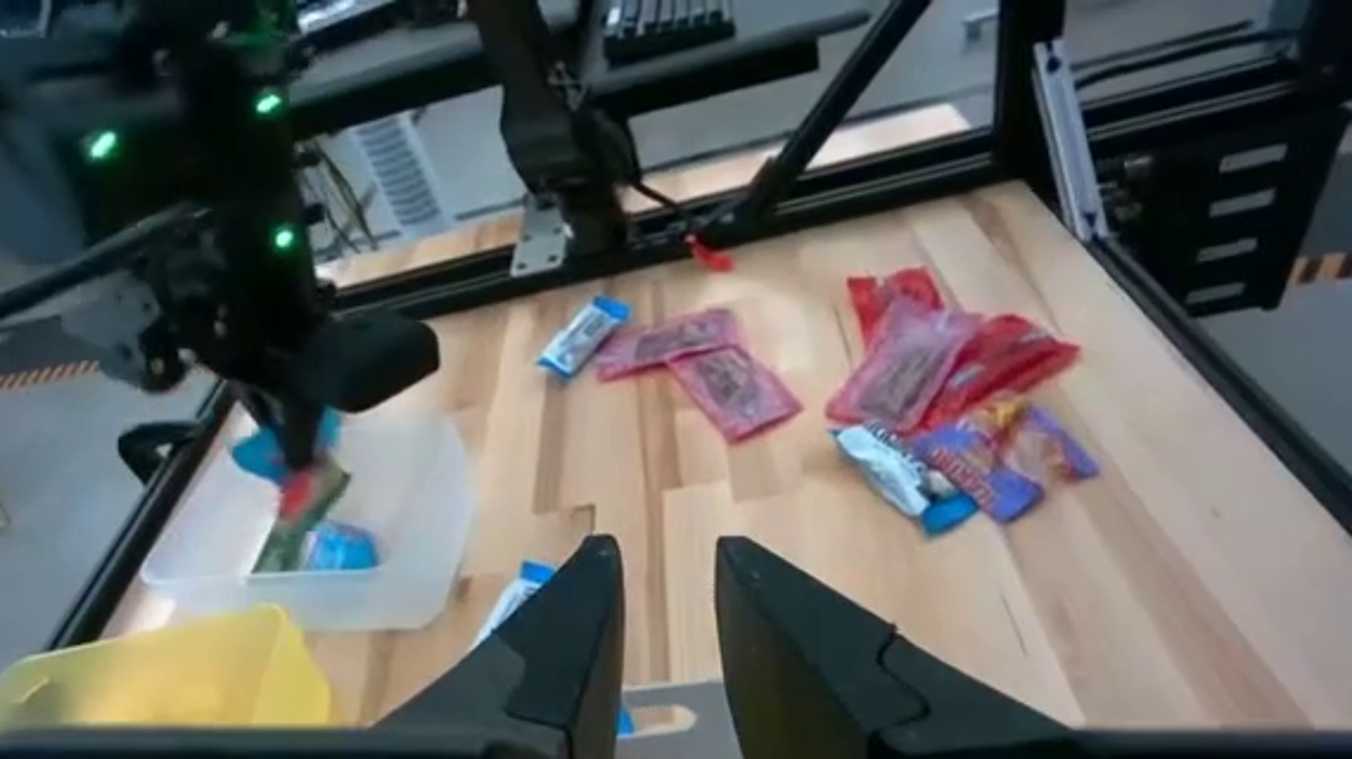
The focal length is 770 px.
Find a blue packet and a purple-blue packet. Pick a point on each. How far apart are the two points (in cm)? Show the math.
Blue packet: at (601, 319), depth ≈ 62.6 cm
Purple-blue packet: at (954, 449), depth ≈ 43.0 cm
Gap in the image plane ≈ 22.3 cm
Depth gap = 62.6 - 43.0 = 19.6 cm
Total distance = √(gap in the image plane² + depth gap²) = √(22.3² + 19.6²) = 29.7 cm
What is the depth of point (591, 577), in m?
0.091
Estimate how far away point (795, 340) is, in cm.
56.1
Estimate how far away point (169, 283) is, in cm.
30.7
